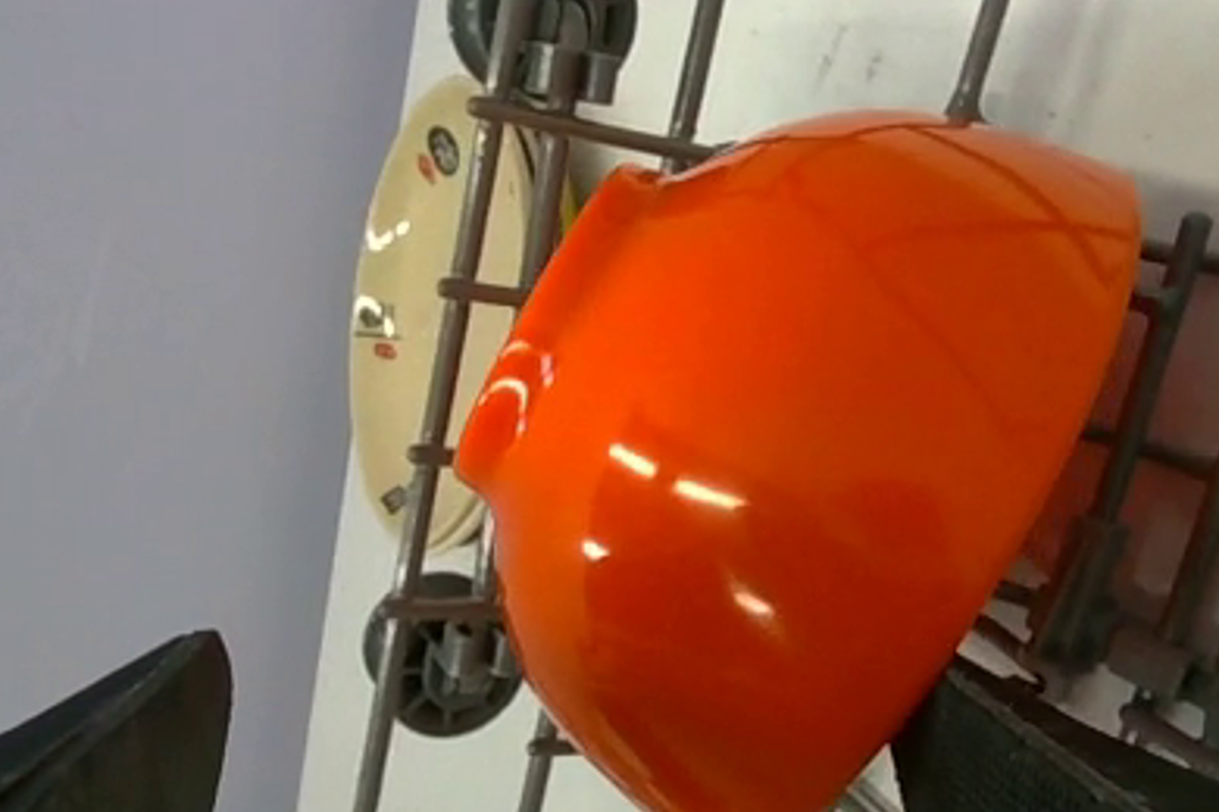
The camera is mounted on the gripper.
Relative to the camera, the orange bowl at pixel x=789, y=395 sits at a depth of 0.118 m.
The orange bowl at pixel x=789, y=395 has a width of 0.056 m.
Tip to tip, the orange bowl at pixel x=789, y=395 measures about 0.080 m.
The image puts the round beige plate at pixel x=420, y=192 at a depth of 0.438 m.
